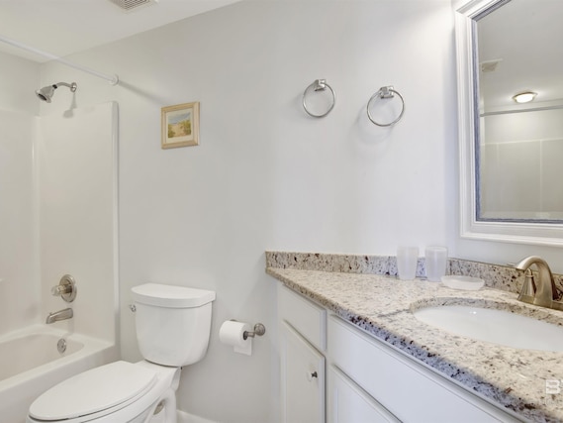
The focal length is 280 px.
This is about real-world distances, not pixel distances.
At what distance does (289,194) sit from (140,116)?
1.11 metres

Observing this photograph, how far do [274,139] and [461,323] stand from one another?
1074mm

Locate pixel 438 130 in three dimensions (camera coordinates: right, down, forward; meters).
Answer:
(0.65, -0.33, 1.14)

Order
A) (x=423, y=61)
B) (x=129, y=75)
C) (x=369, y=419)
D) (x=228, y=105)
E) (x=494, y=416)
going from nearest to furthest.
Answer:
1. (x=494, y=416)
2. (x=369, y=419)
3. (x=423, y=61)
4. (x=228, y=105)
5. (x=129, y=75)

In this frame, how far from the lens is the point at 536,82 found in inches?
36.3

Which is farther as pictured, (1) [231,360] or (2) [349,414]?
(1) [231,360]

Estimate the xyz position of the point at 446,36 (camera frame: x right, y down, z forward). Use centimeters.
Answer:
(67, -71, 112)

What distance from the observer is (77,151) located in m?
1.98

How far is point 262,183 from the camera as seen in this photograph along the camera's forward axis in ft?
4.71

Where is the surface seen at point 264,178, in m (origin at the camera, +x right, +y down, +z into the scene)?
(-0.08, -0.16, 1.43)

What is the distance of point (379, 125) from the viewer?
3.93 feet

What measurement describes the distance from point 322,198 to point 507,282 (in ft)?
2.51

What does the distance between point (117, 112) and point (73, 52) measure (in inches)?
25.7

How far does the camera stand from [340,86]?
1.28m

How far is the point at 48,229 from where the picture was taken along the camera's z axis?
2.11 m

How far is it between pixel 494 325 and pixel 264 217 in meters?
1.00

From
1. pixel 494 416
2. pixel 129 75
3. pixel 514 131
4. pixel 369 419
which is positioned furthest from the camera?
pixel 129 75

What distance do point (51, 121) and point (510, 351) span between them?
275 centimetres

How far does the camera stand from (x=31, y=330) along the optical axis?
6.77ft

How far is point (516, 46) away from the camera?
966mm

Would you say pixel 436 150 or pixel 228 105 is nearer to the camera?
pixel 436 150

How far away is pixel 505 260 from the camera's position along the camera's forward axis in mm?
990
